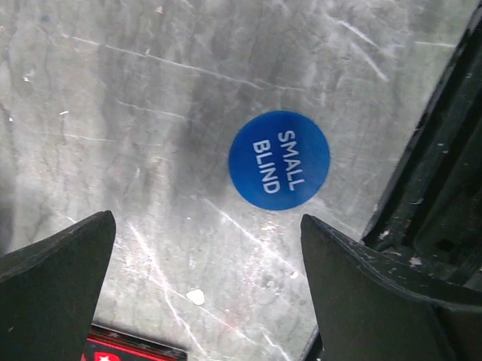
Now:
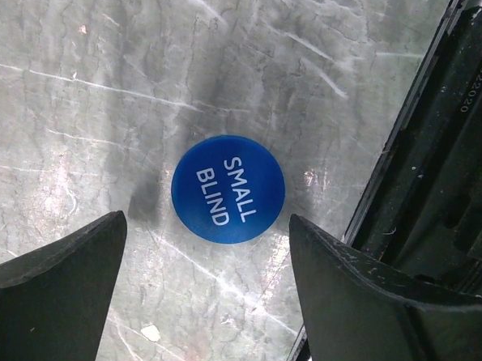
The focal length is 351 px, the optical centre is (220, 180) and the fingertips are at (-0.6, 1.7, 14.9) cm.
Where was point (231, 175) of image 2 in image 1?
[284, 147]
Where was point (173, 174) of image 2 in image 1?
[231, 145]
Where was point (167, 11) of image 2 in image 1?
out of view
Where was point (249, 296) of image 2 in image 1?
[290, 261]
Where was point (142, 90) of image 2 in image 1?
[209, 67]
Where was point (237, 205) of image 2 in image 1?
[287, 174]
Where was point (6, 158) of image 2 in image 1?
[75, 127]
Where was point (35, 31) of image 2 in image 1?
[114, 9]
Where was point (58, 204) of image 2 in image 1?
[120, 172]
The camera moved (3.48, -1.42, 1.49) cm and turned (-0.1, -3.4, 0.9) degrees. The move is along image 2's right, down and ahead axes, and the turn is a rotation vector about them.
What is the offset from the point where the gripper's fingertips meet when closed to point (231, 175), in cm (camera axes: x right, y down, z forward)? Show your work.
Same point in image 1: (284, 147)
Lens distortion: small
Corrected for the turn = (284, 147) rotated by (0.1, 3.4, -0.9) degrees = (305, 145)
Parallax in x = 305 - 231 = 74 px
Pixels from centre = 305 - 220 = 85 px
Depth = (focal length * move right - pixels from centre * move ahead) / parallax = (351 * 3.48 - 85 * 1.49) / 74 = (1221.48 - 126.65) / 74 = 1094.83 / 74 = 14.8 cm
Right of the camera = (x - centre x) * depth / focal length = (231 - 220) * 14.8 / 351 = 0.5 cm
Down from the camera = (y - centre y) * depth / focal length = (175 - 180) * 14.8 / 351 = -0.2 cm
Offset = (right, down, depth) - fingertips = (0.5, -0.2, 14.8) - (-0.6, 1.7, 14.9) = (1.1, -1.9, -0.1) cm
Is that point where the fingertips would close? maybe
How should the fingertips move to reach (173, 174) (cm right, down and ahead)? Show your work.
Same point in image 1: (231, 145)
Lens distortion: small
Corrected for the turn = (231, 145) rotated by (0.1, 3.4, -0.9) degrees = (251, 144)
Parallax in x = 251 - 173 = 78 px
Pixels from centre = 251 - 220 = 31 px
Depth = (focal length * move right - pixels from centre * move ahead) / parallax = (351 * 3.48 - 31 * 1.49) / 78 = (1221.48 - 46.19) / 78 = 1175.29 / 78 = 15.1 cm
Right of the camera = (x - centre x) * depth / focal length = (173 - 220) * 15.1 / 351 = -2.0 cm
Down from the camera = (y - centre y) * depth / focal length = (174 - 180) * 15.1 / 351 = -0.3 cm
Offset = (right, down, depth) - fingertips = (-2.0, -0.3, 15.1) - (-0.6, 1.7, 14.9) = (-1.4, -2.0, 0.2) cm
Is that point where the fingertips would close? no
